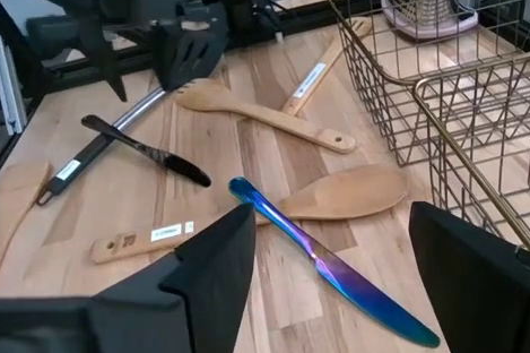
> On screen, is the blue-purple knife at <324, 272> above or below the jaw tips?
Below.
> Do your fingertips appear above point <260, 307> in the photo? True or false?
True.
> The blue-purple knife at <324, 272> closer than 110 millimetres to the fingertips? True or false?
False.
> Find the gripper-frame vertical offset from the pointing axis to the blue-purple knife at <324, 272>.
Down 137 millimetres.
